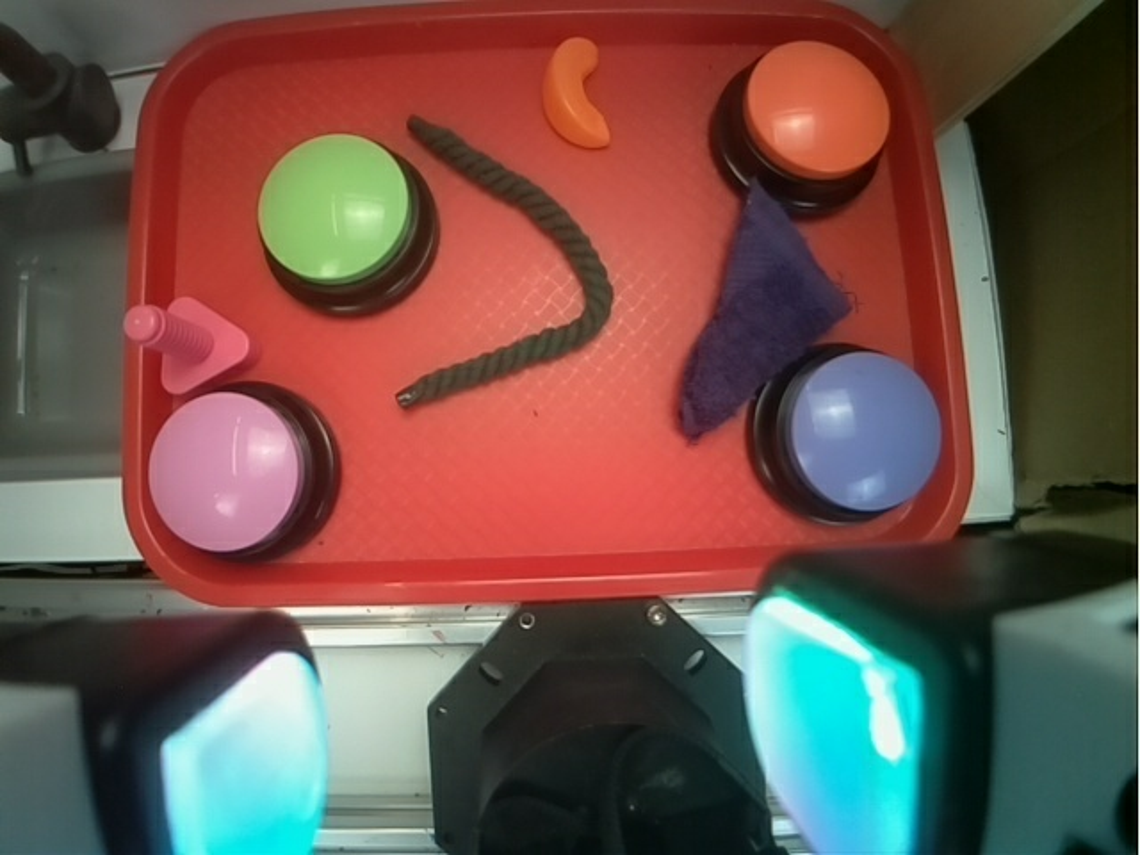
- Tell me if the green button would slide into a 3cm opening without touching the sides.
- no
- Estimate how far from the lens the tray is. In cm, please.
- 28.6cm
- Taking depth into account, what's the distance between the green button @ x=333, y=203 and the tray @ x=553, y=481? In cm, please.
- 16.1cm
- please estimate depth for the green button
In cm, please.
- 25.6cm
